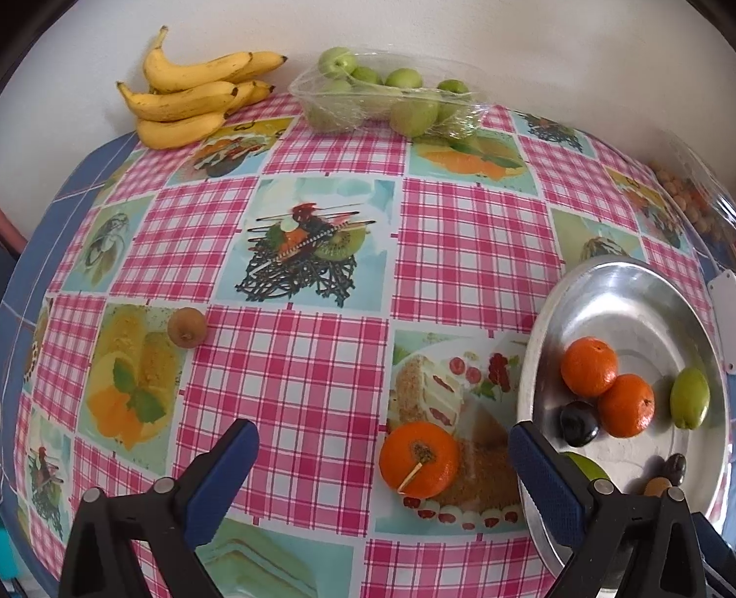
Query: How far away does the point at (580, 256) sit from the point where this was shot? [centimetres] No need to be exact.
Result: 19 centimetres
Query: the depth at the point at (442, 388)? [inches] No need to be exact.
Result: 6 inches
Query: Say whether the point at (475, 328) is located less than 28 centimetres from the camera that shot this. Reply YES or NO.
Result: YES
